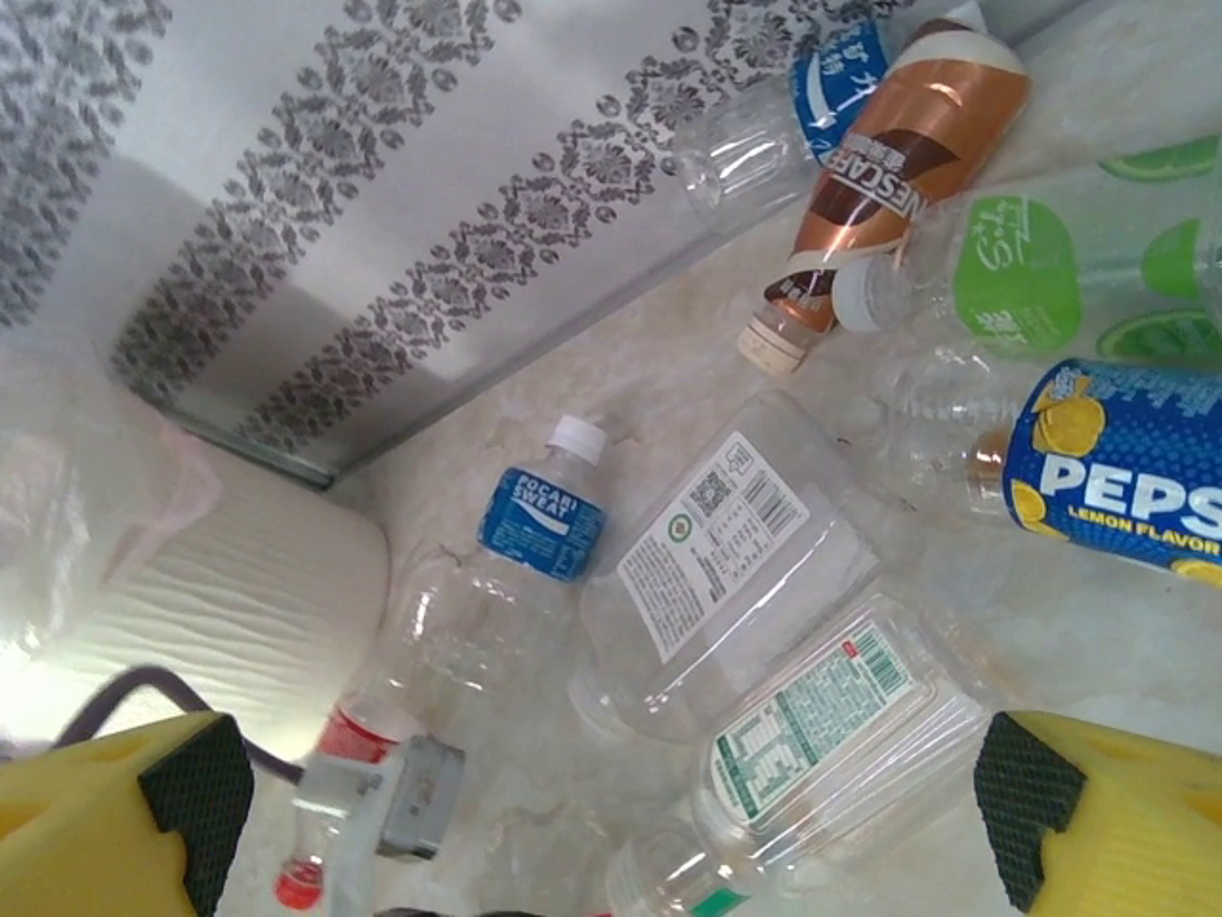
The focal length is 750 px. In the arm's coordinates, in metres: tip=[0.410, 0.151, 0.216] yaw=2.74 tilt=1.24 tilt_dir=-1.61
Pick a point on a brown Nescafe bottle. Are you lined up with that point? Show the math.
Brown Nescafe bottle: at (898, 142)
Going straight down, the gripper lands at: (1141, 892)
Error right in the picture ≈ 0.031 m (measured parallel to the ground, though from here the point appears left of the landing spot)
Error up in the picture ≈ 0.271 m
Picture right, in the arm's axes = (cos(yaw), sin(yaw)) = (cos(2.74), sin(2.74)) = (-0.920, 0.391)
Picture up, in the arm's axes = (-sin(yaw), cos(yaw)) = (-0.391, -0.920)
Move = error right × picture right + error up × picture up = 0.031 × (-0.920, 0.391) + 0.271 × (-0.391, -0.920) = (-0.134, -0.237) m
Target = tip + move = (0.410, 0.151) + (-0.134, -0.237) = (0.276, -0.086) m
Length of the move = √((-0.134)² + (-0.237)²) = 0.272 m
Lined up (within 0.02 m)? 0.272 ≥ 0.02, so no
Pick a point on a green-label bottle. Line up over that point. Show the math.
Green-label bottle: at (841, 736)
Going straight down, the gripper lands at: (1141, 892)
Error right in the picture ≈ -0.049 m
Error up in the picture ≈ 0.042 m
Picture right, in the arm's axes = (cos(yaw), sin(yaw)) = (cos(2.74), sin(2.74)) = (-0.920, 0.391)
Picture up, in the arm's axes = (-sin(yaw), cos(yaw)) = (-0.391, -0.920)
Move = error right × picture right + error up × picture up = -0.049 × (-0.920, 0.391) + 0.042 × (-0.391, -0.920) = (0.029, -0.058) m
Target = tip + move = (0.410, 0.151) + (0.029, -0.058) = (0.439, 0.093) m
Length of the move = √(0.029² + (-0.058)²) = 0.065 m
Lined up to begin with (within 0.02 m)? 0.065 ≥ 0.02, so no
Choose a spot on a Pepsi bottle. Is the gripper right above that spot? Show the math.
Pepsi bottle: at (1127, 469)
Going straight down, the gripper lands at: (1141, 892)
Error right in the picture ≈ 0.050 m
Error up in the picture ≈ 0.090 m
Picture right, in the arm's axes = (cos(yaw), sin(yaw)) = (cos(2.74), sin(2.74)) = (-0.920, 0.391)
Picture up, in the arm's axes = (-sin(yaw), cos(yaw)) = (-0.391, -0.920)
Move = error right × picture right + error up × picture up = 0.050 × (-0.920, 0.391) + 0.090 × (-0.391, -0.920) = (-0.081, -0.063) m
Target = tip + move = (0.410, 0.151) + (-0.081, -0.063) = (0.329, 0.088) m
Length of the move = √((-0.081)² + (-0.063)²) = 0.103 m
Lined up (within 0.02 m)? 0.103 ≥ 0.02, so no
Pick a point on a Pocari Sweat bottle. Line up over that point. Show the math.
Pocari Sweat bottle: at (543, 522)
Going straight down, the gripper lands at: (1141, 892)
Error right in the picture ≈ -0.204 m
Error up in the picture ≈ 0.191 m
Picture right, in the arm's axes = (cos(yaw), sin(yaw)) = (cos(2.74), sin(2.74)) = (-0.920, 0.391)
Picture up, in the arm's axes = (-sin(yaw), cos(yaw)) = (-0.391, -0.920)
Move = error right × picture right + error up × picture up = -0.204 × (-0.920, 0.391) + 0.191 × (-0.391, -0.920) = (0.113, -0.255) m
Target = tip + move = (0.410, 0.151) + (0.113, -0.255) = (0.523, -0.104) m
Length of the move = √(0.113² + (-0.255)²) = 0.279 m
Lined up to begin with (within 0.02 m)? 0.279 ≥ 0.02, so no
